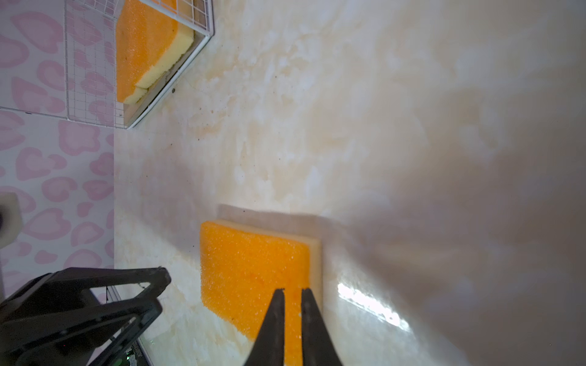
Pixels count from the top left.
proximity winner the point at (192, 179) vs the point at (382, 145): point at (382, 145)
nearer the camera, the point at (354, 319) or the point at (452, 323): point at (452, 323)
the point at (153, 353) depth from viewpoint (mm): 339
the point at (452, 323) distance from the point at (283, 299) (mm): 72
which farther the point at (92, 207) vs the point at (283, 299): point at (92, 207)
direct distance the point at (153, 353)–the point at (92, 207) (mm): 421
